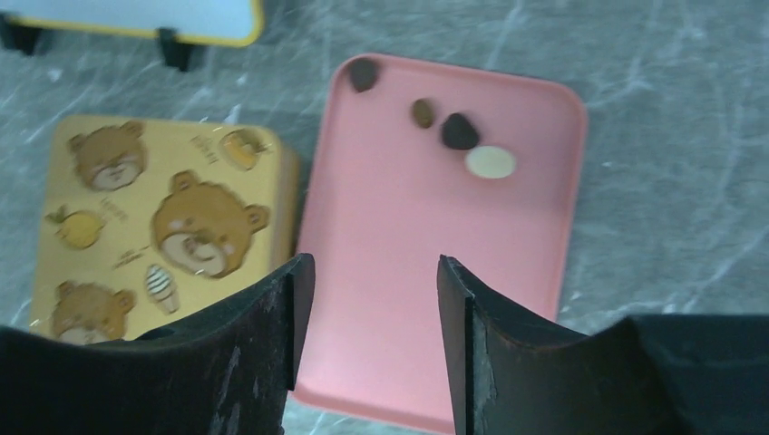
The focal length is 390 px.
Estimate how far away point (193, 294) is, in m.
0.29
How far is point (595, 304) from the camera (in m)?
0.34
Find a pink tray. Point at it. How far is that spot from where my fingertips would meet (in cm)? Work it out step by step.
Where the fingertips would meet: pixel (376, 265), depth ≈ 14.9 cm
Pink tray: pixel (399, 210), depth ≈ 34.4 cm
Ahead = object depth - fingertip depth = 34.4 - 14.9 = 19.5 cm
Right of the fingertips ≈ 1.2 cm
Down from the fingertips ≈ -2.3 cm
Total distance = sqrt(ahead^2 + right^2 + down^2) = sqrt(19.5^2 + 1.2^2 + (-2.3)^2) = 19.7 cm
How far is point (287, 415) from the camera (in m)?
0.34
